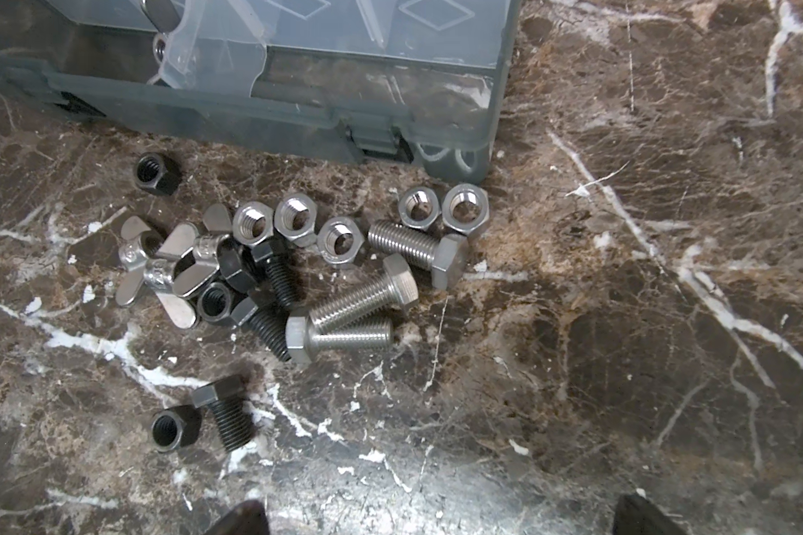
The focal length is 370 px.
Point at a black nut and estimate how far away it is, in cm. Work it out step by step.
Pixel: (157, 173)
Endpoints: (148, 192), (166, 156)
Span in pixels = √((166 − 148)² + (192 − 156)²) = 40 px
Real span ≈ 2.2 cm
Distance from the camera = focal length × real span ÷ span in pixels = 370 × 2.2 ÷ 40 = 20.4 cm
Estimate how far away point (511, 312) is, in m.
0.187
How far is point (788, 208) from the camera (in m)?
0.175
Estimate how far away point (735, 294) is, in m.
0.174
